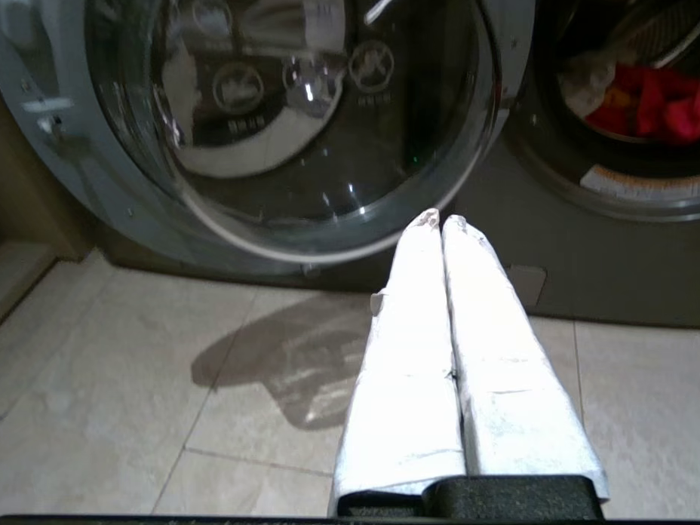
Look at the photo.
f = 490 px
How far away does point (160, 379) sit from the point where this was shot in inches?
38.1
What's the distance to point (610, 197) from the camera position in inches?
30.5
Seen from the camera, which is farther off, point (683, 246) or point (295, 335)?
point (295, 335)
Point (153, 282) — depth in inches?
45.1
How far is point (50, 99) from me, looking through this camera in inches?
17.9
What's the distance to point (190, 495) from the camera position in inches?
31.9
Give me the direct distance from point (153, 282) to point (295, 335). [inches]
14.5
